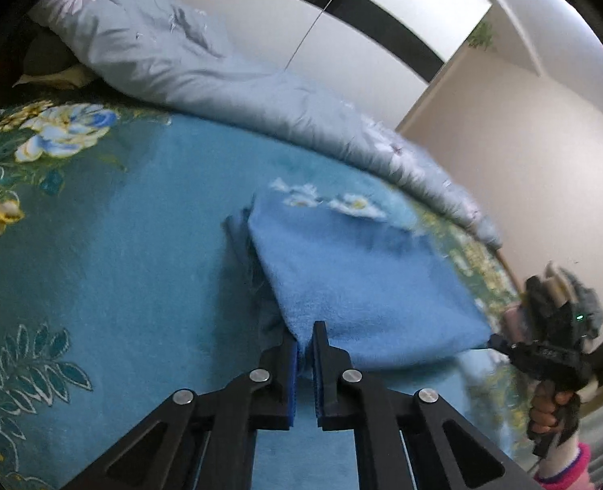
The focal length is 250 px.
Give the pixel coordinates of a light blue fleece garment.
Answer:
(362, 276)

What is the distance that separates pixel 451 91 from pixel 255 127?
11.596ft

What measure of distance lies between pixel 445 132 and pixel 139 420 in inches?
138.80

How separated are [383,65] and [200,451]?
80.09 inches

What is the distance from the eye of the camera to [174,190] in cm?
24.3

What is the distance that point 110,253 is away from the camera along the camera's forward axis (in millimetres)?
158

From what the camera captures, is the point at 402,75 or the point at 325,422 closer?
the point at 325,422

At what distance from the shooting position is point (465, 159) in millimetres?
2285

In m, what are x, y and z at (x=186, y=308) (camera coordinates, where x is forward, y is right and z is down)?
(0.165, -0.086, 0.046)

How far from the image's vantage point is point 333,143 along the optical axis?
506mm

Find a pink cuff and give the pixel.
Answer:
(563, 474)

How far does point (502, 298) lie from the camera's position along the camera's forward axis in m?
0.567

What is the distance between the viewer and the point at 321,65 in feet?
4.454

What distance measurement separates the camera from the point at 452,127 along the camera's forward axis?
247.3 centimetres

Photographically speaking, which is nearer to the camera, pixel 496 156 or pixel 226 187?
pixel 226 187

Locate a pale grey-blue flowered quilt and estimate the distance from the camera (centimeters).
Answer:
(201,71), 36.6 centimeters

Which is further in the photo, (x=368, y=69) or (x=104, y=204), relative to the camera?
(x=368, y=69)

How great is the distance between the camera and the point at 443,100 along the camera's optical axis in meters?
2.596

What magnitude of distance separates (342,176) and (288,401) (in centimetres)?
47.0

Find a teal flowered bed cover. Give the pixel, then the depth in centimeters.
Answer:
[116,240], 16.8 centimeters

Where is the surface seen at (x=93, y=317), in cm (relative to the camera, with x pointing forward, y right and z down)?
(11.9, -14.4, 4.7)
